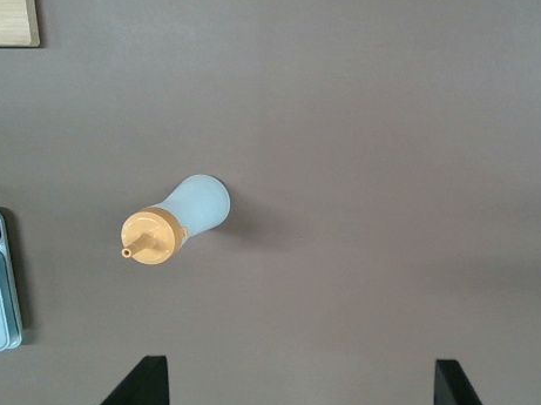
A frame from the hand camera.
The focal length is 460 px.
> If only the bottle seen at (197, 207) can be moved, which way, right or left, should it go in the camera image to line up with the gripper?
Right.
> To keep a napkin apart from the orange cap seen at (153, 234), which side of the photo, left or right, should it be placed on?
Right.
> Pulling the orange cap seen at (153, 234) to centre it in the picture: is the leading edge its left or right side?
Right.
